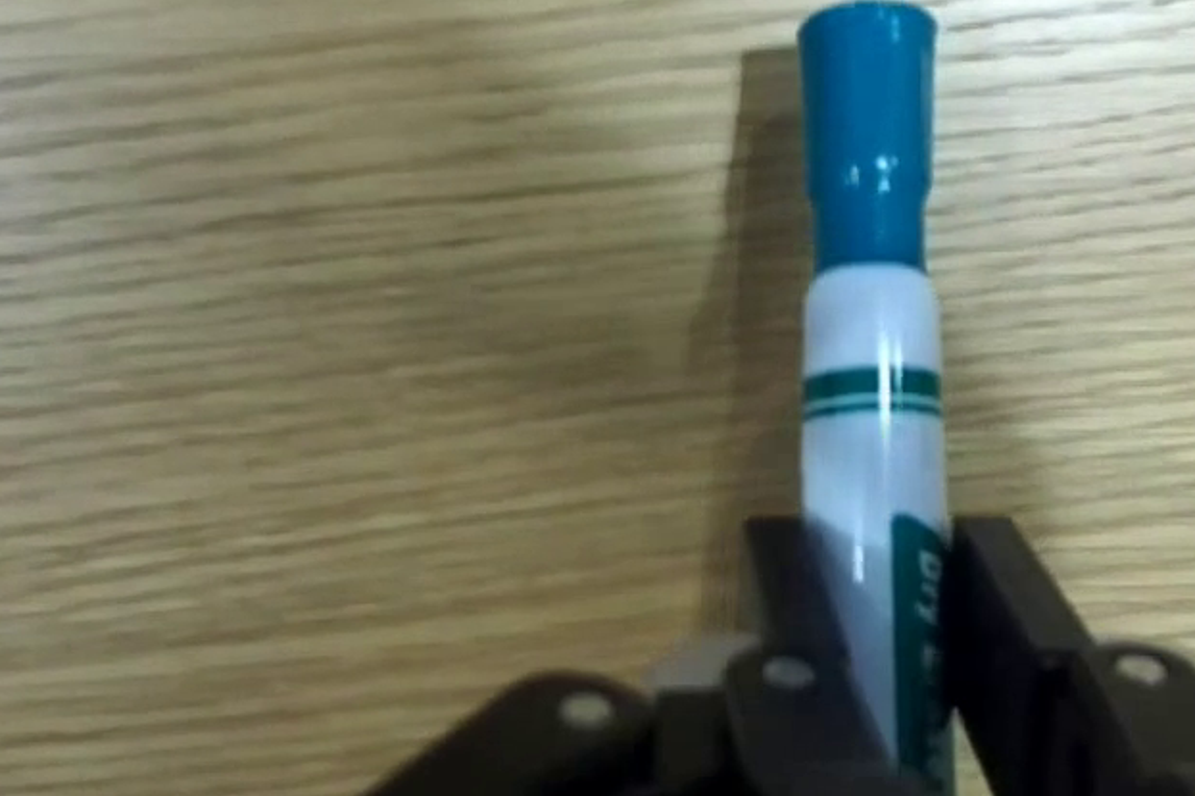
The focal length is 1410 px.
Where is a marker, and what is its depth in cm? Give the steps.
Location: (869, 456)
Endpoints: (801, 411), (940, 407)
Apparent size = √((940 − 801)² + (411 − 407)²) = 139 px
True size ≈ 1.7 cm
Depth = focal length × true size ÷ apparent size = 1410 × 1.7 ÷ 139 = 17.2 cm
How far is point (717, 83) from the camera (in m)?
0.201
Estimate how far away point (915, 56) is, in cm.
17.8
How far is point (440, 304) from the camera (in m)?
0.207
